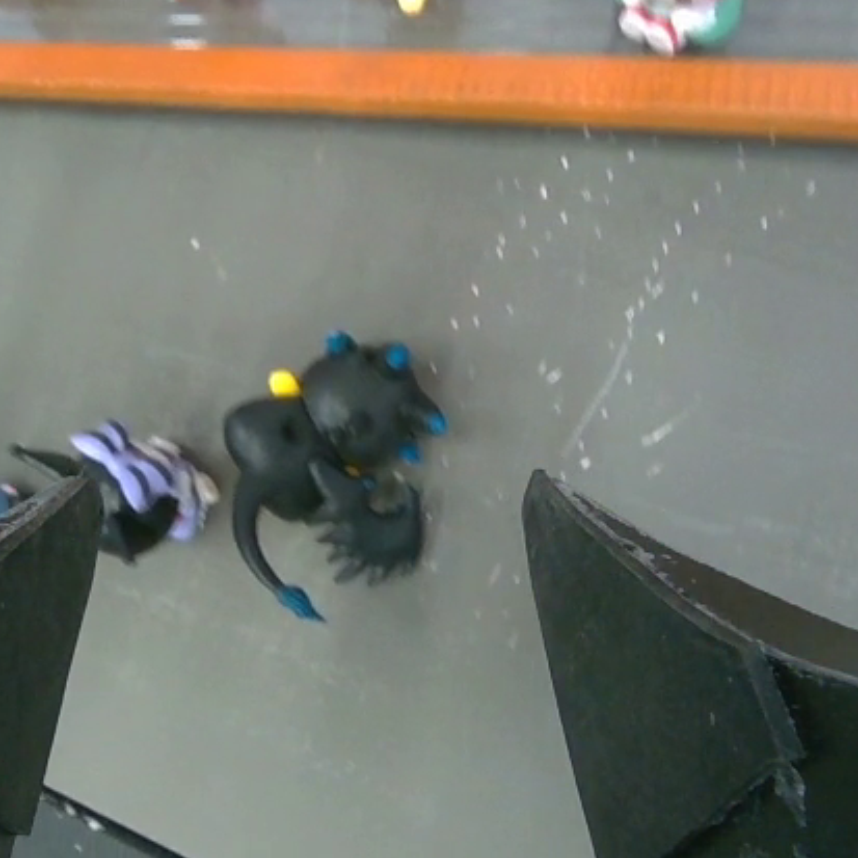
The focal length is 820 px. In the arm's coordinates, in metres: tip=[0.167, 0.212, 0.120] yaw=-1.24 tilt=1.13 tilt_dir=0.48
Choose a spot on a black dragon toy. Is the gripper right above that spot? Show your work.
Black dragon toy: pixel (306, 447)
Spot straight below the gripper: (415, 528)
Offset right in the picture ≈ -0.026 m
Offset up in the picture ≈ 0.022 m
Picture right, in the arm's axes = (cos(yaw), sin(yaw)) = (cos(-1.24), sin(-1.24)) = (0.325, -0.946)
Picture up, in the arm's axes = (-sin(yaw), cos(yaw)) = (0.946, 0.325)
Move = offset right × picture right + offset up × picture up = -0.026 × (0.325, -0.946) + 0.022 × (0.946, 0.325) = (0.012, 0.032) m
New position = tip + move = (0.167, 0.212) + (0.012, 0.032) = (0.179, 0.244) m
Distance to move = √(0.012² + 0.032²) = 0.034 m
Lined up (within 0.02 m)? 0.034 ≥ 0.02, so no
